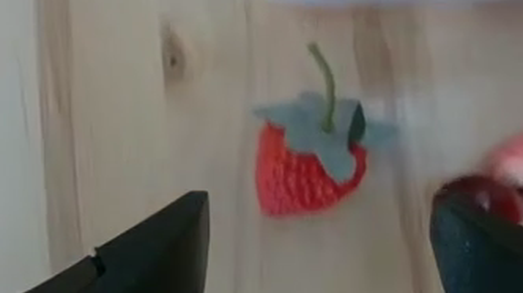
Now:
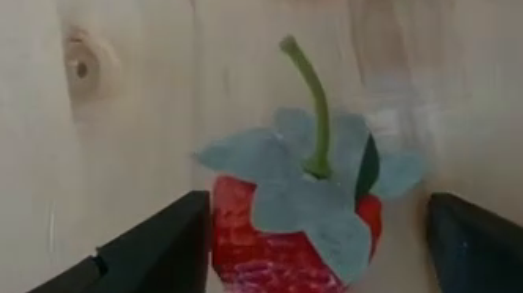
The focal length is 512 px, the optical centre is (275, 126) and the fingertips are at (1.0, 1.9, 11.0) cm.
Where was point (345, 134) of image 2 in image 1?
[344, 104]
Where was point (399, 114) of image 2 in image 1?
[385, 102]
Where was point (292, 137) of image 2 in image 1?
[310, 108]
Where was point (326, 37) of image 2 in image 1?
[337, 49]
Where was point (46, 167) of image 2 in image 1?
[145, 126]
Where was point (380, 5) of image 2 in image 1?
[375, 31]
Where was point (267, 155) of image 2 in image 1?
[293, 117]
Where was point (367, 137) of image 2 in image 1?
[357, 105]
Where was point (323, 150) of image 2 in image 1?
[330, 114]
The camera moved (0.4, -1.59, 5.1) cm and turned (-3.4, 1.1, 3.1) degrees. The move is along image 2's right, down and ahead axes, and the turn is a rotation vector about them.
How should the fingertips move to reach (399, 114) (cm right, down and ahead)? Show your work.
In image 1: (385, 102)
Lens distortion: small
With the camera's turn undone = (385, 102) rotated by (3.4, -1.1, -3.1) degrees = (373, 66)
Disparity in y = 66 - 114 = -48 px
Pixels from centre = 66 - 126 = -60 px
Depth = (focal length × move down - pixels from centre × move ahead) / disparity = (512 × (-1.59) - (-60) × 5.1) / (-48) = (-814.08 - (-306)) / (-48) = -508.08 / (-48) = 10.6 cm
Right of the camera = (x - centre x) × depth / focal length = (399 - 275) × 10.6 / 512 = 2.6 cm
Down from the camera = (y - centre y) × depth / focal length = (114 - 126) × 10.6 / 512 = -0.2 cm
Offset = (right, down, depth) - fingertips = (2.6, -0.2, 10.6) - (1.0, 1.9, 11.0) = (1.6, -2.1, -0.4) cm
Between the fingers? no
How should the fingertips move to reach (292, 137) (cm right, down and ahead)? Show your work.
In image 1: (310, 108)
Lens distortion: small
With the camera's turn undone = (310, 108) rotated by (3.4, -1.1, -3.1) degrees = (298, 76)
Disparity in y = 76 - 137 = -61 px
Pixels from centre = 76 - 126 = -50 px
Depth = (focal length × move down - pixels from centre × move ahead) / disparity = (512 × (-1.59) - (-50) × 5.1) / (-61) = (-814.08 - (-255)) / (-61) = -559.08 / (-61) = 9.2 cm
Right of the camera = (x - centre x) × depth / focal length = (292 - 275) × 9.2 / 512 = 0.3 cm
Down from the camera = (y - centre y) × depth / focal length = (137 - 126) × 9.2 / 512 = 0.2 cm
Offset = (right, down, depth) - fingertips = (0.3, 0.2, 9.2) - (1.0, 1.9, 11.0) = (-0.7, -1.7, -1.8) cm
Between the fingers? no
